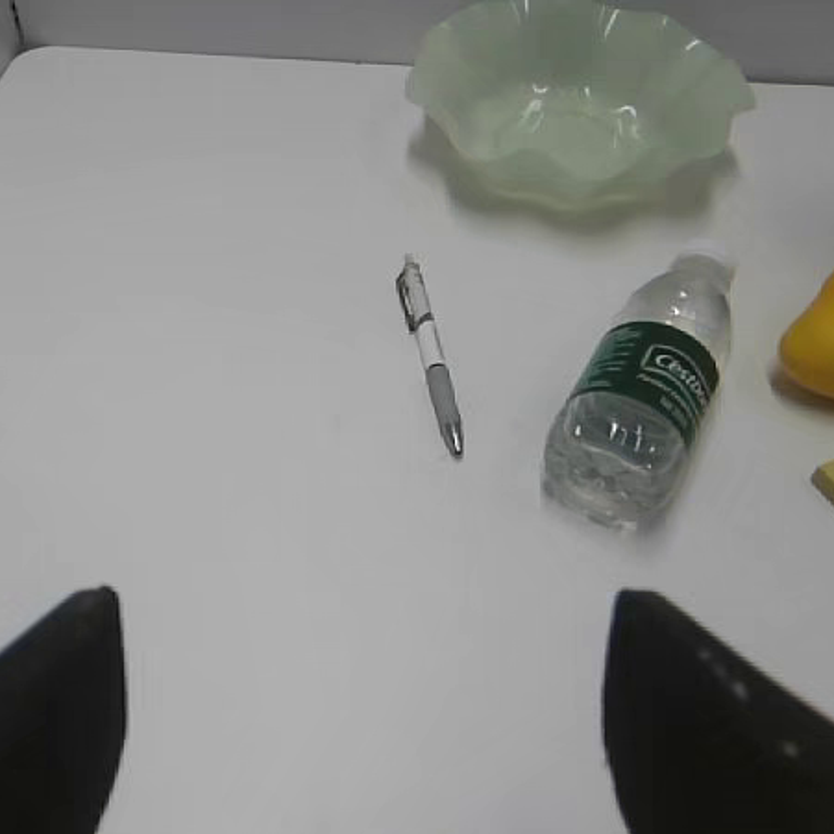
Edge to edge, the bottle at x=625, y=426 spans 53 millimetres.
